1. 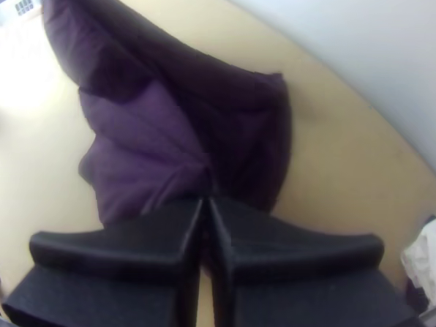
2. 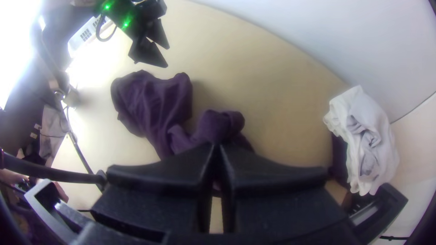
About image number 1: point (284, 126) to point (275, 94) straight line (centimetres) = 6
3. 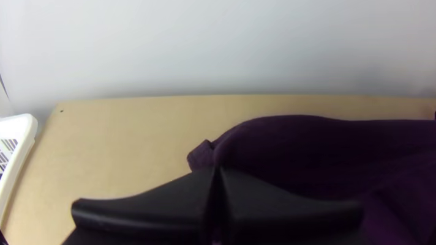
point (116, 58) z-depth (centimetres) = 38
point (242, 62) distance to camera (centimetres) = 41
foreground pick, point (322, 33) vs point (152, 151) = point (152, 151)
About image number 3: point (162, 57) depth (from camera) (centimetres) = 39
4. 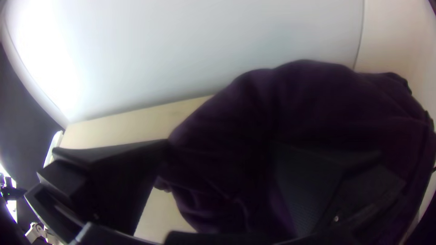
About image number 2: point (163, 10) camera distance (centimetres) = 25
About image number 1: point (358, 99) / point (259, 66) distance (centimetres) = 22
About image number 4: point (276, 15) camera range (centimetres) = 32
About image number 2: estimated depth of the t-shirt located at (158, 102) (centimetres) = 36
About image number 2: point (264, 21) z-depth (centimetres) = 60
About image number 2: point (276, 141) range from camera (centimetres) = 36
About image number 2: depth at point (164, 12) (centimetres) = 26
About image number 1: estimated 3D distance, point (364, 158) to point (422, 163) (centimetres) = 17
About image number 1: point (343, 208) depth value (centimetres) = 35
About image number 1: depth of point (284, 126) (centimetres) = 38
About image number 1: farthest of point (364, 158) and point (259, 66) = point (259, 66)
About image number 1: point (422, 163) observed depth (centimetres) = 39
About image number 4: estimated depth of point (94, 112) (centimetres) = 66
